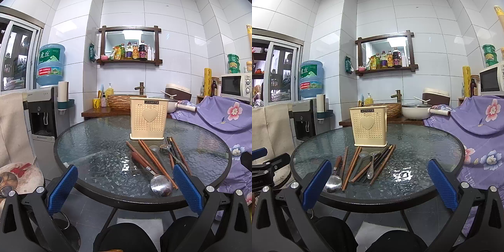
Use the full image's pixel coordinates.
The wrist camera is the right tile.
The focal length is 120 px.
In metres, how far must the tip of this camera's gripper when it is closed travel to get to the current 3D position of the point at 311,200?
0.085

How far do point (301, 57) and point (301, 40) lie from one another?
249mm

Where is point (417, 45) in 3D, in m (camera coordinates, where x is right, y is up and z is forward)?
(0.480, 0.994, 1.167)

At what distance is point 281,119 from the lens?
0.921 metres

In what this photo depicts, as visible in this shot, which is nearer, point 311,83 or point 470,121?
point 470,121

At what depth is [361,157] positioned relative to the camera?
1.219 feet

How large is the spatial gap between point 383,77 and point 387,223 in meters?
1.515

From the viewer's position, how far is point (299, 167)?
304 millimetres

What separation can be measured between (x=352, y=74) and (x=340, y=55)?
1.032 ft

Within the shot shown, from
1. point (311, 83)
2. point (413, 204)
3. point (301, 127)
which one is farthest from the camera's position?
point (301, 127)

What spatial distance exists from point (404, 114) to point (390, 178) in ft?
2.691

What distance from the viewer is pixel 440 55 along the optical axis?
3.653 feet

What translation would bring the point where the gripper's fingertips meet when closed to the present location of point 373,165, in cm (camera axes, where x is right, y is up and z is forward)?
(-1.5, -7.3, 18.3)

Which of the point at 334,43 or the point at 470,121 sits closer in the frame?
the point at 470,121

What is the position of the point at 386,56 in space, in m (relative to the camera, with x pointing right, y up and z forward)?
(0.105, 0.817, 1.236)

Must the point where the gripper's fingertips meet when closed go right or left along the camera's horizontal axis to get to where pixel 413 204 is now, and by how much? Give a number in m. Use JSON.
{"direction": "right", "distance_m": 0.067}

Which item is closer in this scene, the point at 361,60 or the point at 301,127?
the point at 301,127

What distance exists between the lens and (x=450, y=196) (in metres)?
0.062

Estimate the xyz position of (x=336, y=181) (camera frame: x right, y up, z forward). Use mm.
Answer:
(-95, -125, 238)

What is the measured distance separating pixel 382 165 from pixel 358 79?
54.49 inches

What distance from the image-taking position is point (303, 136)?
3.578 feet

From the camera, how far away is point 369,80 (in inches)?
56.54

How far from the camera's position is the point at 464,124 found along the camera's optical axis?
2.253ft

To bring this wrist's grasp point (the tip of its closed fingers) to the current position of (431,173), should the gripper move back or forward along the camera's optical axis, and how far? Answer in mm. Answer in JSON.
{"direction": "back", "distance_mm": 29}

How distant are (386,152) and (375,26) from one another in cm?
169.2

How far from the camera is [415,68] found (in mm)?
1241

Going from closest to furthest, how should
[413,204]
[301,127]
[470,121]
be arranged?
[413,204], [470,121], [301,127]
